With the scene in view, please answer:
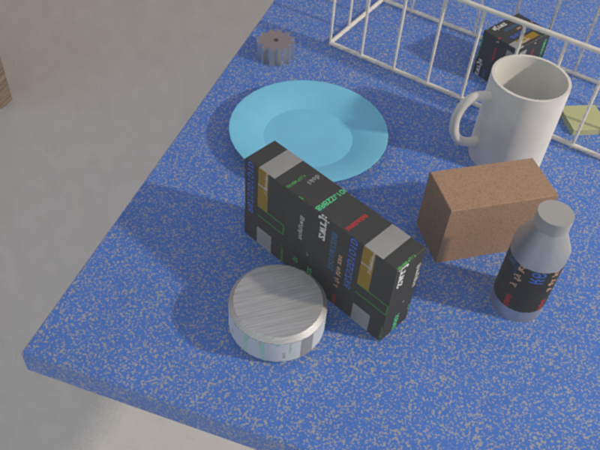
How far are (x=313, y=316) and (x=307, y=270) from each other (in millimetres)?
66

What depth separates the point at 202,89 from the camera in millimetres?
2039

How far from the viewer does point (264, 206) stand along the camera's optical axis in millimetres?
664

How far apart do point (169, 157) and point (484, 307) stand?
14.36 inches

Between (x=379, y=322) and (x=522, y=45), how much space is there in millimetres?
430

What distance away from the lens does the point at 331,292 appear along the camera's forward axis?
65.6 cm

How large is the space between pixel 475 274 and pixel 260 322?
22.6cm

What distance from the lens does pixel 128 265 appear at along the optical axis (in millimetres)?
681

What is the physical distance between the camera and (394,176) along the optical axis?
786mm

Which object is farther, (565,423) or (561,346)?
(561,346)

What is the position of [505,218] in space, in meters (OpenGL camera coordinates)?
(0.192, 0.006, -0.680)

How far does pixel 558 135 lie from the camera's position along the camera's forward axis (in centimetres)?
85.2

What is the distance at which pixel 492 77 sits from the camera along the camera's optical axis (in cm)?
74.4

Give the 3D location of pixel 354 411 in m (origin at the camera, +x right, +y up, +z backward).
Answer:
(0.044, -0.152, -0.592)

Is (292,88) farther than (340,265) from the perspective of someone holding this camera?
Yes

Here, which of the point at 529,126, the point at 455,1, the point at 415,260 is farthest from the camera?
the point at 455,1

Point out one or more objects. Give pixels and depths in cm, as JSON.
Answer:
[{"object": "box", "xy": [331, 238], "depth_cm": 61.2}, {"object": "can", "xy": [277, 313], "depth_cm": 61.1}]

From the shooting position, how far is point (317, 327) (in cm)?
60.8
